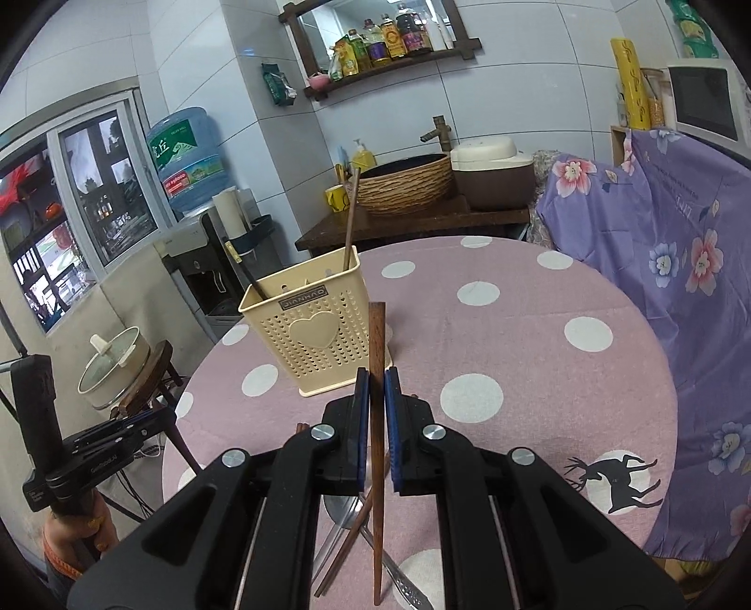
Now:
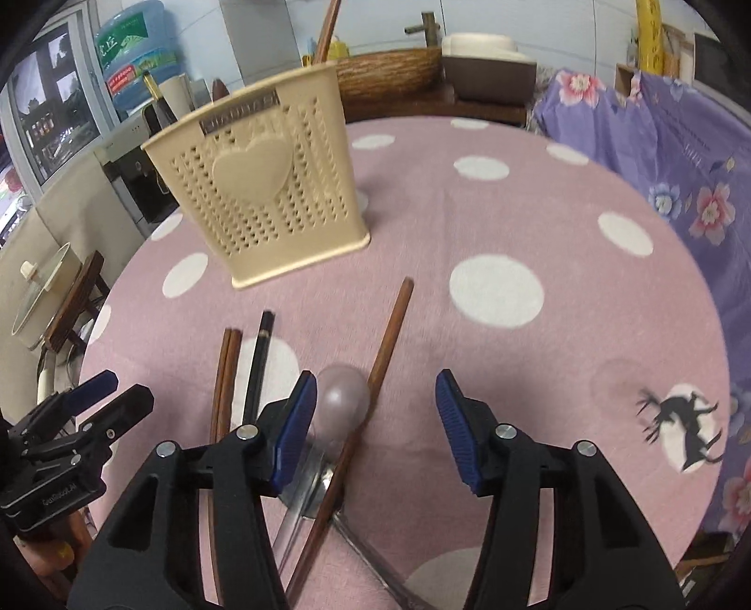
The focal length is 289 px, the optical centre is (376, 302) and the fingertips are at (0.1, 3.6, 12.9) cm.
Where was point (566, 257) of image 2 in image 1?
[528, 366]
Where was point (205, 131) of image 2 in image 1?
[283, 308]
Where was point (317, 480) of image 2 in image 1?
[353, 508]
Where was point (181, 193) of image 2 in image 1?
[267, 338]
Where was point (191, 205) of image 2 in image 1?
[275, 347]
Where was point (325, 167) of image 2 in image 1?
[359, 327]
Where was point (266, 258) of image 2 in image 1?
[323, 379]
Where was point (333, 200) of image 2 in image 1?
[365, 345]
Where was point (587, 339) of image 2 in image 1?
[531, 426]
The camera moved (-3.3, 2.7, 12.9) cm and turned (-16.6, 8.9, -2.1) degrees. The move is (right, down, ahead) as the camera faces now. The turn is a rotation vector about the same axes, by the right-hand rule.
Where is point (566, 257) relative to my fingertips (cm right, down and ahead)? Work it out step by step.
In image 1: (528, 366)
Lens distortion: too large to triangulate
Estimated depth ≈ 20.4 cm
Right of the camera ≈ 16.1 cm
Down from the camera ≈ -3.8 cm
From the fingertips = (right, down, depth) − fingertips = (16.1, -3.8, 20.4) − (0.1, 3.6, 12.9) = (16.0, -7.4, 7.5) cm
Would closing now pinch that exact spot? no
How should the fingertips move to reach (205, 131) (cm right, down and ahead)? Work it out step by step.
In image 1: (283, 308)
Lens distortion: too large to triangulate
Estimated depth ≈ 13.5 cm
Right of the camera ≈ -10.8 cm
Down from the camera ≈ -10.8 cm
From the fingertips = (right, down, depth) − fingertips = (-10.8, -10.8, 13.5) − (0.1, 3.6, 12.9) = (-10.9, -14.4, 0.6) cm
Would closing now pinch that exact spot? no
